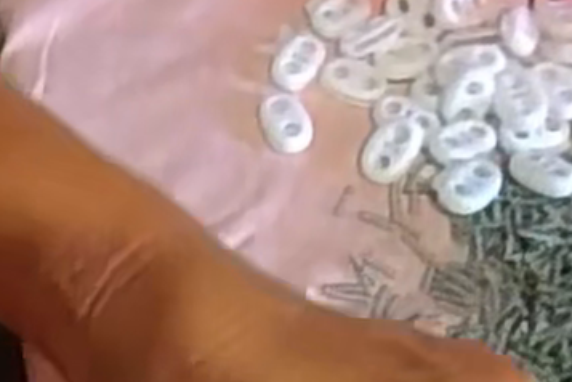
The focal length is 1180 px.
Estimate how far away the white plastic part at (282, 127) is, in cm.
38.5
